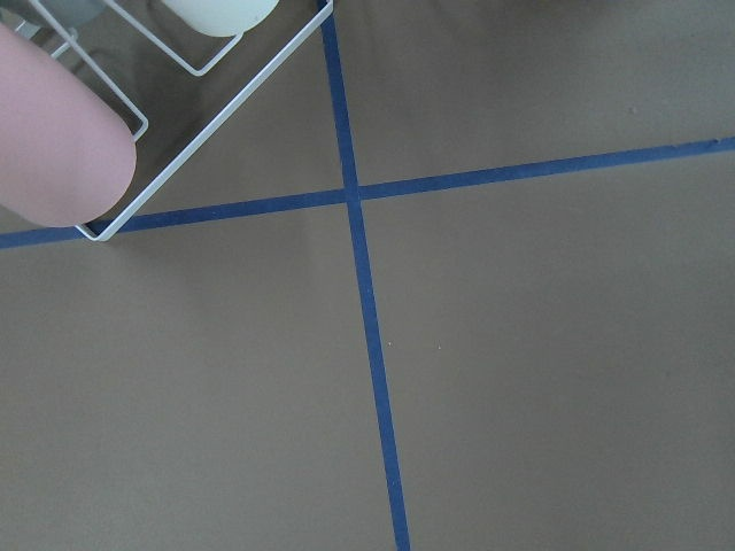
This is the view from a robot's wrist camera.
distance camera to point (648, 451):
383 millimeters
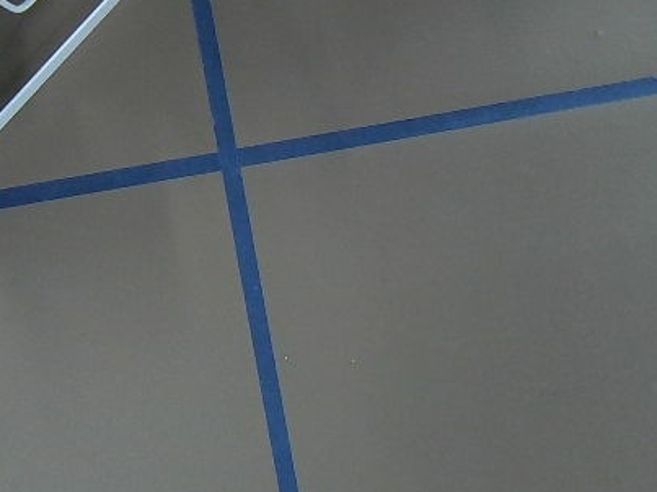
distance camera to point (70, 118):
381 millimeters
